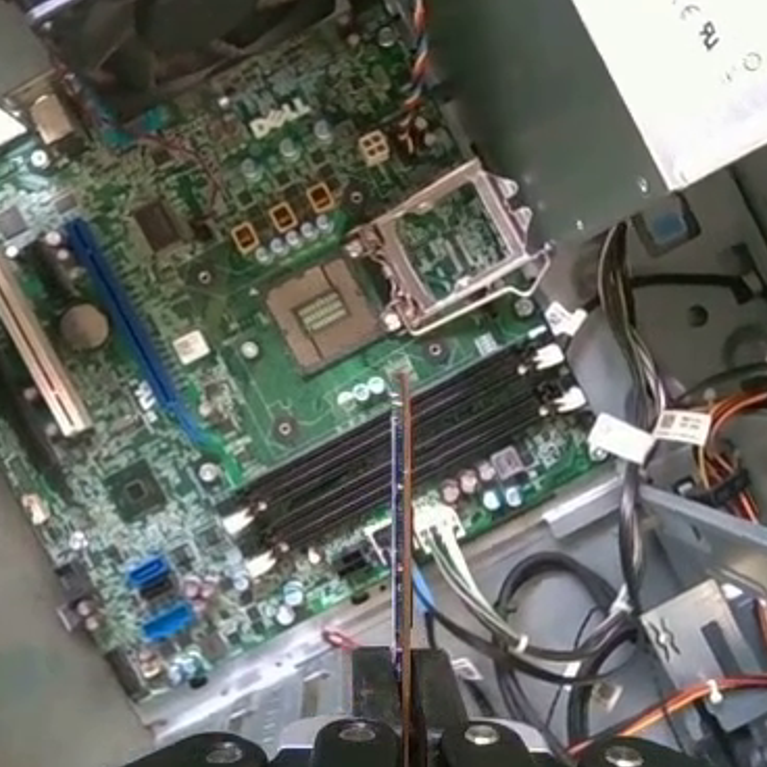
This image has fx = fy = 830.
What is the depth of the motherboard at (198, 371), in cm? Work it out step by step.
Physical size ≈ 24.9 cm
Edge pixels: (3, 467), (522, 214)
Size in the image = √((522 − 3)² + (467 − 214)²) = 577 px
Depth = focal length × physical size ÷ size in the image = 830 × 24.9 ÷ 577 = 35.8 cm
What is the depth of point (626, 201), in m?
0.25
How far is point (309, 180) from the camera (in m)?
0.36
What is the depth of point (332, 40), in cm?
35.5
